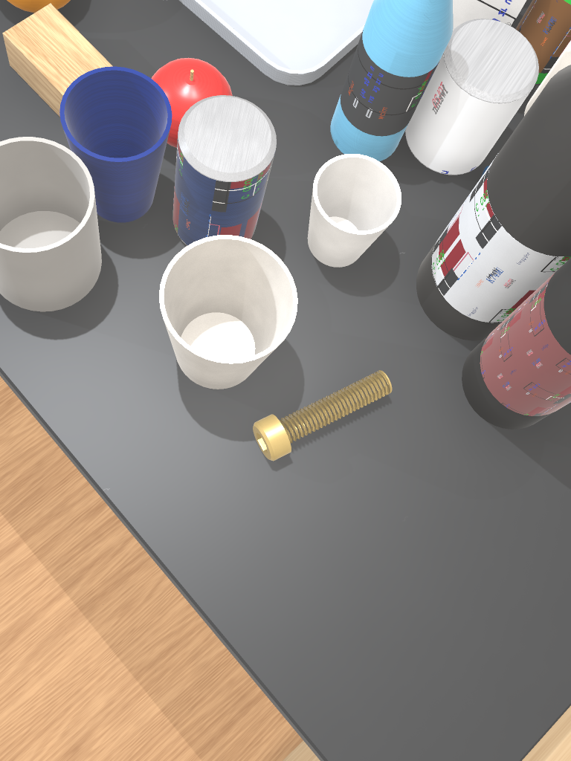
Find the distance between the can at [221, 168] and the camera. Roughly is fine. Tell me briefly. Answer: The can at [221, 168] appears at a camera distance of 57 cm.
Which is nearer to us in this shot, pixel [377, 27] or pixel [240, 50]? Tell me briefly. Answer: Out of pixel [377, 27] and pixel [240, 50], closest to the camera is pixel [377, 27].
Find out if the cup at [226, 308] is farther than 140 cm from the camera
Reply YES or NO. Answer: NO
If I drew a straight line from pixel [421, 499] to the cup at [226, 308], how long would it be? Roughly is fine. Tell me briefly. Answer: Between pixel [421, 499] and the cup at [226, 308], the distance is 21 cm.
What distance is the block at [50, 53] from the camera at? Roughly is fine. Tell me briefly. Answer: The block at [50, 53] sits 67 cm from the camera.
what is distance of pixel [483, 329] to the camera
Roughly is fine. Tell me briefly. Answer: Looking through the camera, pixel [483, 329] is about 67 cm away.
